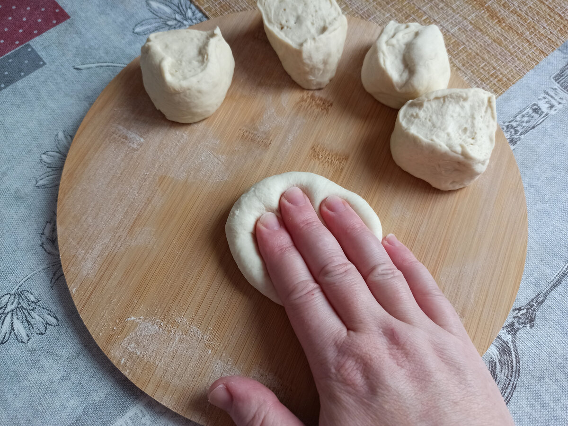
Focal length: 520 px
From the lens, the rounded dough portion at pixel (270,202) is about 27.0 centimetres away.
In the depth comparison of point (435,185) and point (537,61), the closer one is point (435,185).
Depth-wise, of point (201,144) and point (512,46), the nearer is point (201,144).
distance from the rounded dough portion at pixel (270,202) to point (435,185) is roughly 9.1 centimetres
